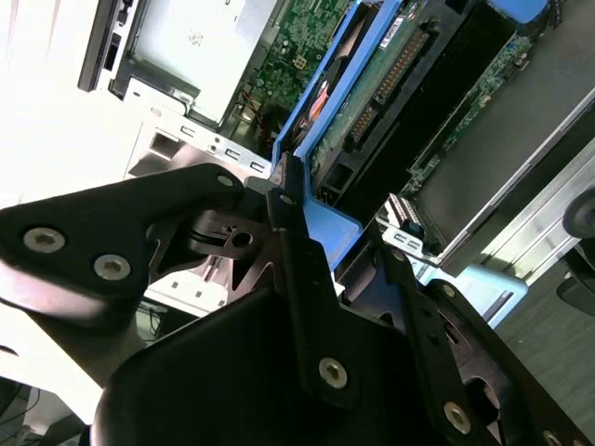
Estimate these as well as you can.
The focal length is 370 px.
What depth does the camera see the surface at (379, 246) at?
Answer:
5.2 inches.
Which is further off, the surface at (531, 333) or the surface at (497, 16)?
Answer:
The surface at (531, 333).
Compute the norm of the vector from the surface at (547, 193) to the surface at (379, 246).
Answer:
19.2 inches.
